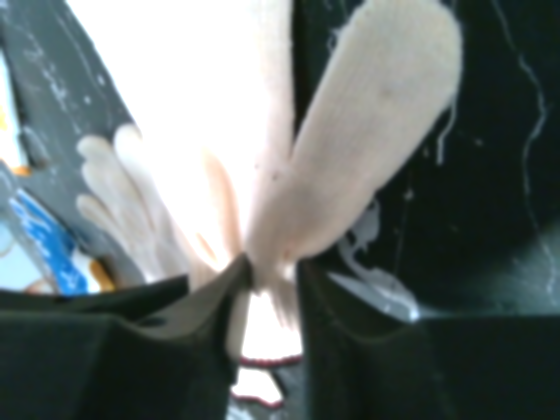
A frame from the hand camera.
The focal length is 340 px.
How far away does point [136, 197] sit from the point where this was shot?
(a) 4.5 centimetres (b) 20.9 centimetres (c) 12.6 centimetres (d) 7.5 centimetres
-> b
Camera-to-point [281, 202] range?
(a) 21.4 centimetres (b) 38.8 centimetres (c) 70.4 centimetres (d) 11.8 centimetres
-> d
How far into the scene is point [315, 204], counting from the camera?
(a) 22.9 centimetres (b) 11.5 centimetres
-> b
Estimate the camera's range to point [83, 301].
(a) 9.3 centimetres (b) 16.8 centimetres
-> b
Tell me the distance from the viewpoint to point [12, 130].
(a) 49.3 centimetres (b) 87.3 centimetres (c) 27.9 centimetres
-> c
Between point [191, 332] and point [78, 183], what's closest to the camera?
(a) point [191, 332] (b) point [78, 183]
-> a
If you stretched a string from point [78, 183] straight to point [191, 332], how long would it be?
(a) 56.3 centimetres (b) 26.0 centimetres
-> b
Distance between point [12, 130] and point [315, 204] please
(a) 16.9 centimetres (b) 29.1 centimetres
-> b
